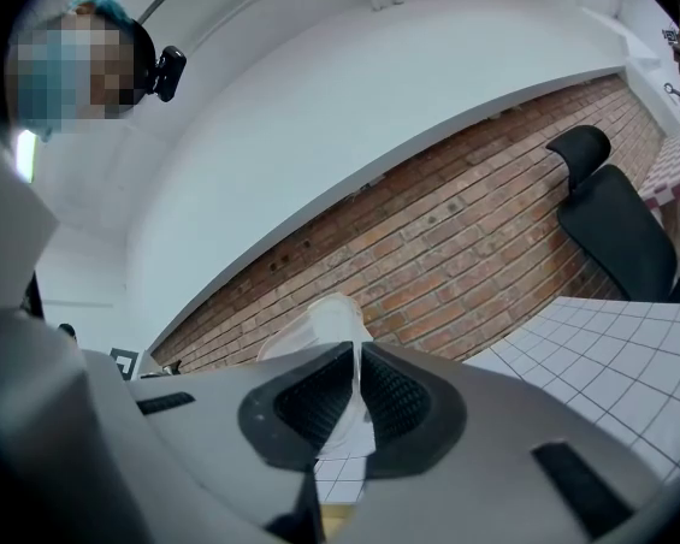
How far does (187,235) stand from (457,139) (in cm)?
143.0

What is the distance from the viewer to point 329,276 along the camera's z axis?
68.4cm

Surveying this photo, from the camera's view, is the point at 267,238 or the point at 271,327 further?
the point at 271,327

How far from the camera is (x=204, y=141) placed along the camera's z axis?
96.8 centimetres

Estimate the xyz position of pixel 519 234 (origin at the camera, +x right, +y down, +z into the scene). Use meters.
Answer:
(0.591, -0.116, 0.432)

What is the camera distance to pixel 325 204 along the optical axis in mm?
618

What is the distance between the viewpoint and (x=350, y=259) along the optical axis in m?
0.66

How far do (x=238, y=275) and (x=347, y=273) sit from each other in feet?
1.91

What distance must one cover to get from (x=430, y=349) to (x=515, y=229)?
498 millimetres

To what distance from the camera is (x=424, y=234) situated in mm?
560

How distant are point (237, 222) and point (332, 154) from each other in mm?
474

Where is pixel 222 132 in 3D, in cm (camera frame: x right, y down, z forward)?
(-77.7, -86.3, 87.6)

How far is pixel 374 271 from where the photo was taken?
619mm

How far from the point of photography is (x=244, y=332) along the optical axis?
33.19 inches

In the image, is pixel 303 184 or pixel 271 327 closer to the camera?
pixel 303 184

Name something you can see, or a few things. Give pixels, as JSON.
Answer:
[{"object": "clear film", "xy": [329, 326]}]

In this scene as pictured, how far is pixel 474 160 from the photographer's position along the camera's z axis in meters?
0.49
